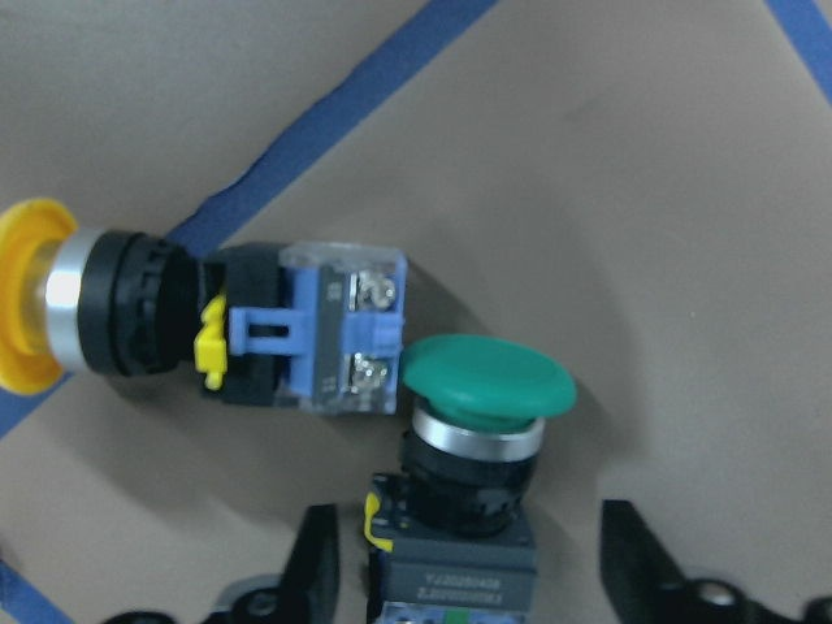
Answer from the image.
**Question:** real length of the green button at column 486, row 384? Report lengths in m.
**Answer:** Somewhere around 0.036 metres.

